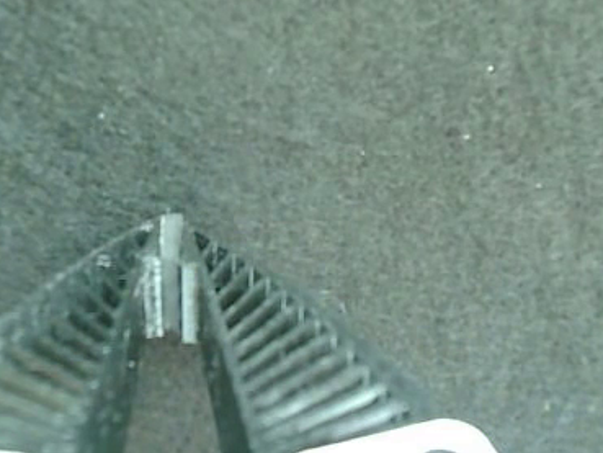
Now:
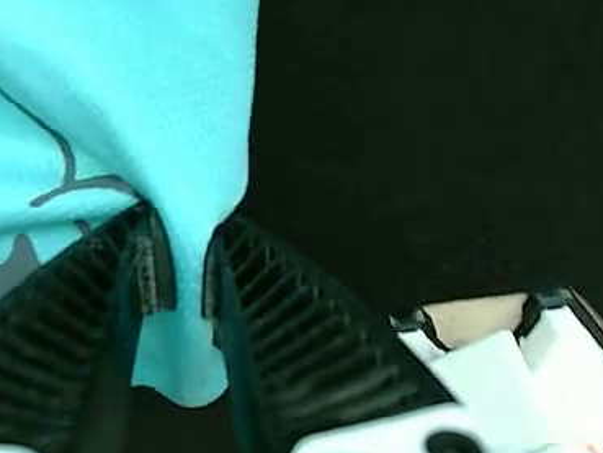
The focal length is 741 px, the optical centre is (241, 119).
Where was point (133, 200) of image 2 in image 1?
moved
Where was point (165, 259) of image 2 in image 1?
moved
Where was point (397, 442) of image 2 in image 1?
on the gripper
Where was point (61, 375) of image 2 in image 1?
on the gripper
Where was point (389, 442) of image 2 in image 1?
on the gripper
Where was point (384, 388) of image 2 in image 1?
on the gripper
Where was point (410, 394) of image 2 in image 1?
on the gripper
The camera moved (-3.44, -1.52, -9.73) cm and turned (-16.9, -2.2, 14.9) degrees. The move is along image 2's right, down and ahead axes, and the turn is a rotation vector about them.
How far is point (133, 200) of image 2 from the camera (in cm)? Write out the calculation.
Match in image 1: it moved, so can't triangulate
Depth by eye ≈ 13.1 cm
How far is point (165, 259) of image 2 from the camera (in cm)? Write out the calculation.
Match in image 1: it moved, so can't triangulate
Depth by eye ≈ 12.8 cm
